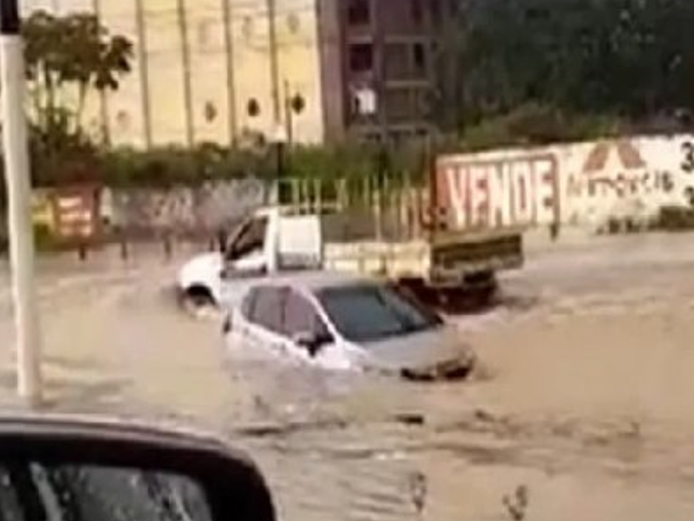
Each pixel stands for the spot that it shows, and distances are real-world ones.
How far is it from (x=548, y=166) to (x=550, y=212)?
3.68 feet

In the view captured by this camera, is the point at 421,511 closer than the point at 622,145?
Yes

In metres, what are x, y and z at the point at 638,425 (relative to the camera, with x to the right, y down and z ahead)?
(2.57, 1.45, 20.41)

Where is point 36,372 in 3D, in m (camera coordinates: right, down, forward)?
(-2.69, 0.97, 20.01)

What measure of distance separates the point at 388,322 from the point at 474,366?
1055 mm

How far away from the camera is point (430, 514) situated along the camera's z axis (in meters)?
15.5

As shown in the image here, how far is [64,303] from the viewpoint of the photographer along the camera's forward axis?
40528mm

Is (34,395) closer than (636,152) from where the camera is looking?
Yes

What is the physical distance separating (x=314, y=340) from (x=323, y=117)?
55.5 metres

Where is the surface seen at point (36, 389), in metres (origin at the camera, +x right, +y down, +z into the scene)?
(-2.69, 1.12, 20.01)

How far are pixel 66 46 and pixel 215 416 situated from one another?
168 feet

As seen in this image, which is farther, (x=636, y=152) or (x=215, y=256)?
(x=636, y=152)

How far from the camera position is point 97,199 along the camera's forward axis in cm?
6074

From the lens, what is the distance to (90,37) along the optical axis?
2875 inches

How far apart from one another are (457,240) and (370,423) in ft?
45.2

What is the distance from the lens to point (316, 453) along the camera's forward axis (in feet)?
64.6

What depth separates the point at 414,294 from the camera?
33.4m

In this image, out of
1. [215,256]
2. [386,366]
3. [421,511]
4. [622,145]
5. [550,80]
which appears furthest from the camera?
[550,80]

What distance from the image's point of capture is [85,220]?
59613mm

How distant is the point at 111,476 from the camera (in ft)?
9.37

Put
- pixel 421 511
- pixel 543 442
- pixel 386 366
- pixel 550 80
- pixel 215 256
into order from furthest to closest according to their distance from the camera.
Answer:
1. pixel 550 80
2. pixel 215 256
3. pixel 386 366
4. pixel 543 442
5. pixel 421 511

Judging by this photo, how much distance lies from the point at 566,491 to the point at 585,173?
1362 inches

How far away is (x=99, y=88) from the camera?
76454mm
